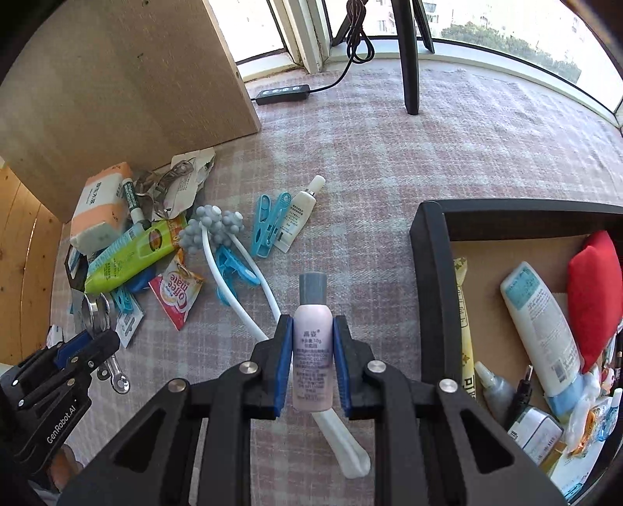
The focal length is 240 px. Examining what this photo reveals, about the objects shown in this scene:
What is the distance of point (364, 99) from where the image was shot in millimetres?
220

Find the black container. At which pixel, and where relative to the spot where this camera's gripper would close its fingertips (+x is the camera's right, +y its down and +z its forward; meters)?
[436,295], offset (0.067, -0.017, -0.011)

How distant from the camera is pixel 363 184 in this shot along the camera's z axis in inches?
7.51

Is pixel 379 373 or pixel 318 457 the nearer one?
pixel 379 373

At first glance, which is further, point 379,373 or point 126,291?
point 126,291

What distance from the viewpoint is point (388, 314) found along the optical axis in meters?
0.159

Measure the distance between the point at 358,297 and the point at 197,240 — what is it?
4.88 inches

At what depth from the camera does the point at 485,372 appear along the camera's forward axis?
0.391 ft

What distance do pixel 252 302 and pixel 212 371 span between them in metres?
0.070

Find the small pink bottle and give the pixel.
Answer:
[312, 350]

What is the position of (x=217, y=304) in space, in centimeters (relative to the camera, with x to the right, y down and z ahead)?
(-7.9, 3.8, 18.8)

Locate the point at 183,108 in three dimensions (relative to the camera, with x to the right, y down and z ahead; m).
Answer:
(-0.136, -0.160, 0.191)

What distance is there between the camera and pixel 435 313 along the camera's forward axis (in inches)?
4.74

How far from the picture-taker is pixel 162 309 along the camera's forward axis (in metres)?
0.199

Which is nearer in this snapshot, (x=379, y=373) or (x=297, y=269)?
(x=379, y=373)

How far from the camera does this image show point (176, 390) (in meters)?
0.061

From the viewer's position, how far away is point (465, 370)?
12.5 centimetres

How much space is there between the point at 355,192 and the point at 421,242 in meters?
0.074

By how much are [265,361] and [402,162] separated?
190 mm
